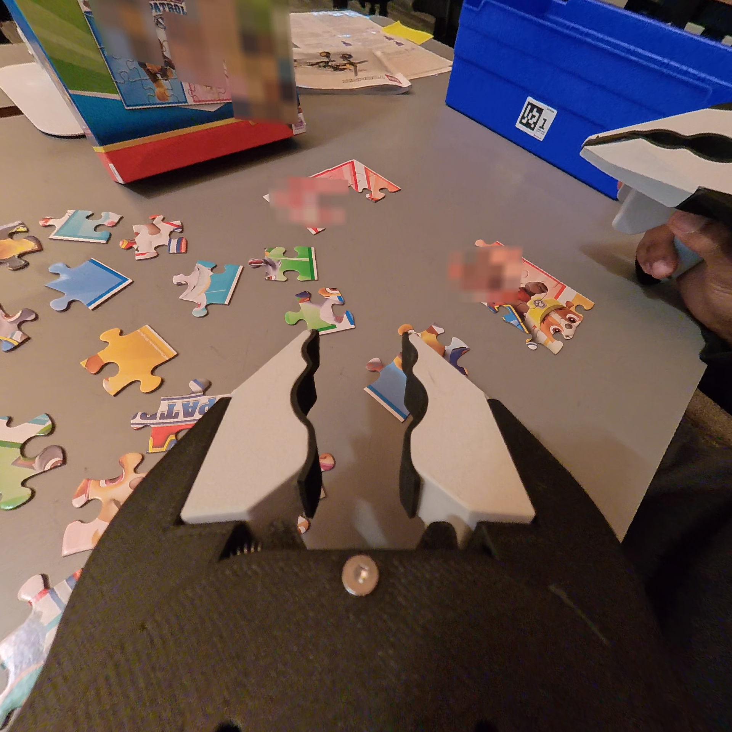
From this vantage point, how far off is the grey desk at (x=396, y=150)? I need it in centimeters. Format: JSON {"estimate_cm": 34.9}
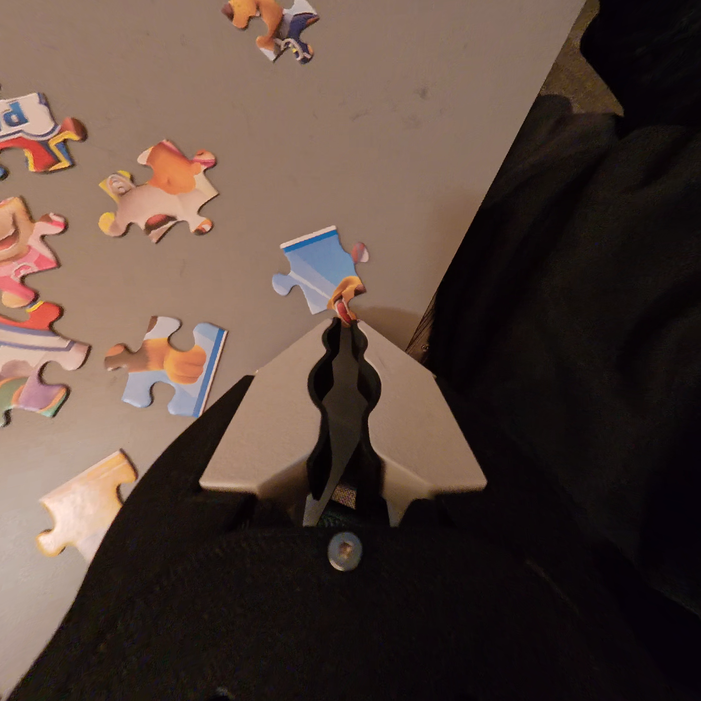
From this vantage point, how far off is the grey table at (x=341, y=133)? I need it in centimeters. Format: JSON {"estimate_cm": 15.9}
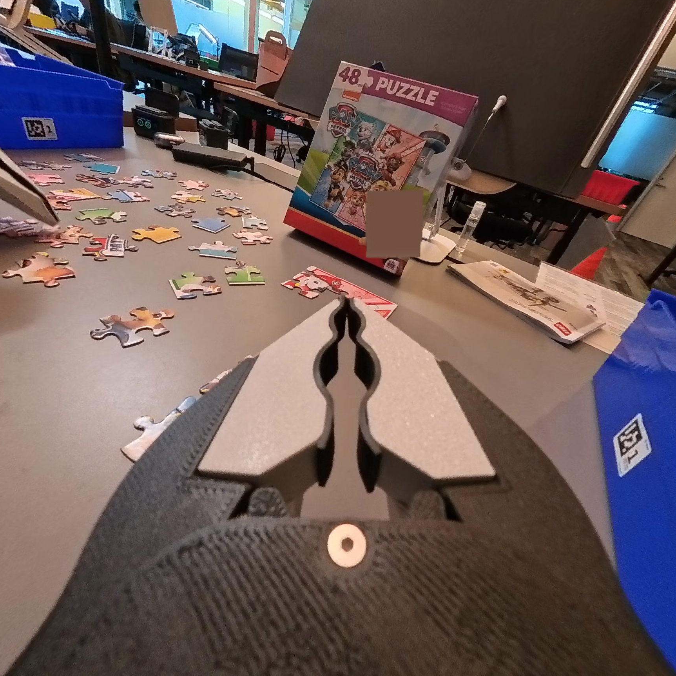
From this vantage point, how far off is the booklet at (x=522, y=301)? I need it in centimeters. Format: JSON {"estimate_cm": 43.3}
